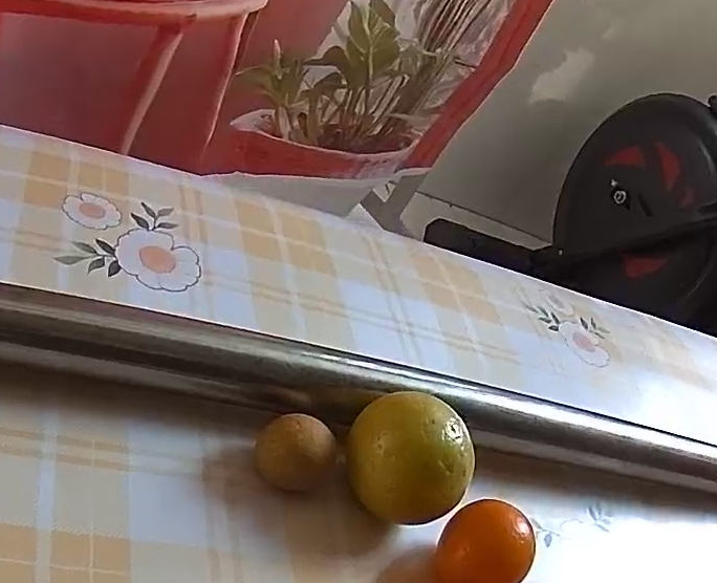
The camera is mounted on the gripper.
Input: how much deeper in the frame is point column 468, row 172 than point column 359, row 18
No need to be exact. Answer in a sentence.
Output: The range offset of point column 468, row 172 beyond point column 359, row 18 is 0.67 meters.
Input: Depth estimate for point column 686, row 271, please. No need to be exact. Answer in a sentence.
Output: Along the camera's viewing axis, point column 686, row 271 is 1.22 meters out.
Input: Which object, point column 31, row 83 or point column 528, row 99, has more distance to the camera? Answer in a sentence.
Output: In this photo, of point column 31, row 83 and point column 528, row 99, the more distant one is point column 528, row 99.
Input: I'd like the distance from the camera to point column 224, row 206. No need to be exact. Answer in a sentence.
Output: The distance from the camera to point column 224, row 206 is 0.39 meters.
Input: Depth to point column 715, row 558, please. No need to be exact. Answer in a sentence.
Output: Point column 715, row 558 appears at a camera distance of 0.38 meters.
